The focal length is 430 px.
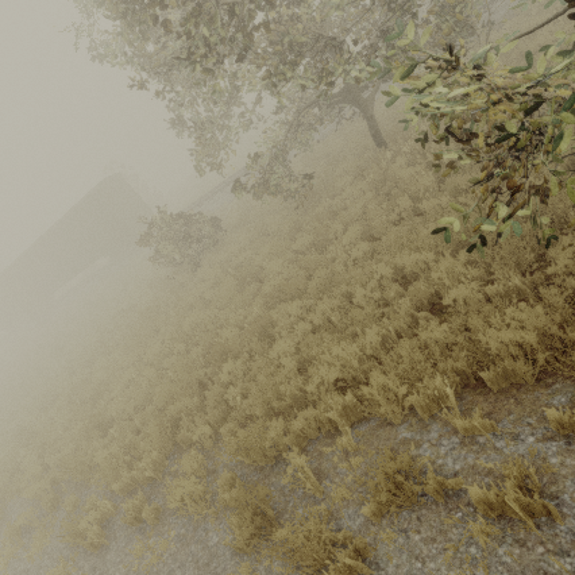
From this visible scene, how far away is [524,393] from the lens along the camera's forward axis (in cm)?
490

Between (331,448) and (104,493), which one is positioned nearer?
(331,448)

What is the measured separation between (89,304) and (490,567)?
25947mm

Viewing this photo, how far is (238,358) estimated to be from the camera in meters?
9.02

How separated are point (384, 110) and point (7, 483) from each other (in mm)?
17987

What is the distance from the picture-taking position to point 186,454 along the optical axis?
7.57 metres

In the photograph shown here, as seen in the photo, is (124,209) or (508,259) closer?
(508,259)

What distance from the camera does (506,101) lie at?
12.1 ft

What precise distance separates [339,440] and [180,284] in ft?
39.3

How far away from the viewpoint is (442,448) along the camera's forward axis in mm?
4825

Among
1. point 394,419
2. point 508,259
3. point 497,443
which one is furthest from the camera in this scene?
point 508,259

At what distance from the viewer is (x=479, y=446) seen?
4.62 metres

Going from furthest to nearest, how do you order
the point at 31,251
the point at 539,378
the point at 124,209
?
the point at 31,251 > the point at 124,209 > the point at 539,378

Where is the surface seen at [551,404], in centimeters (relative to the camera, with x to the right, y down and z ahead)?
(254, 114, 459)

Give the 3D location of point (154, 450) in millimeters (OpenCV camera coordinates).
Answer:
(-2447, 2957, 7640)

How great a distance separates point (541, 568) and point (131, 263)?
1026 inches

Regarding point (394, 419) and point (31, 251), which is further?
point (31, 251)

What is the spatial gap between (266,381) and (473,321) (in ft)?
10.7

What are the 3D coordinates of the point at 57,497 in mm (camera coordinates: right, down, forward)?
(-4989, 4533, 8823)

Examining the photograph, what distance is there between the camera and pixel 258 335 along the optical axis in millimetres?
9061

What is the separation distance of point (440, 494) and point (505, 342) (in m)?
1.76

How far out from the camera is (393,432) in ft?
17.6

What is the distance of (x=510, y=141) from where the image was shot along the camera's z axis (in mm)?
4463
